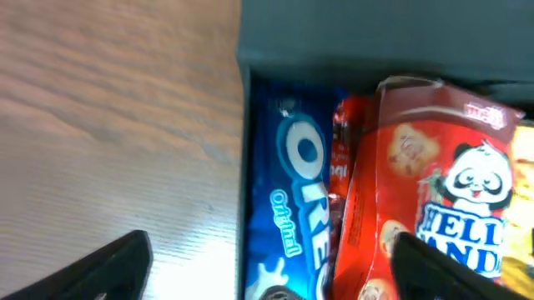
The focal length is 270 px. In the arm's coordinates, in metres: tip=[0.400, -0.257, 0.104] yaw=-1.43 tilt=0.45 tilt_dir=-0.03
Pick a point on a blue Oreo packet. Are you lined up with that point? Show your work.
Blue Oreo packet: pixel (294, 107)
Going straight down, the gripper lands at: (255, 192)
Offset right in the image ≈ 0.020 m
Offset up in the image ≈ 0.059 m
Image right, in the arm's axes = (cos(yaw), sin(yaw)) = (cos(-1.43), sin(-1.43)) = (0.140, -0.990)
Image up, in the arm's axes = (-sin(yaw), cos(yaw)) = (0.990, 0.140)
Move = offset right · image right + offset up · image up = 0.020 · (0.140, -0.990) + 0.059 · (0.990, 0.140) = (0.061, -0.012) m
Goal = tip + move = (0.400, -0.257) + (0.061, -0.012) = (0.461, -0.269) m
Length of the move = √(0.061² + (-0.012)²) = 0.062 m
Lined up (within 0.02 m)? 0.062 ≥ 0.02, so no
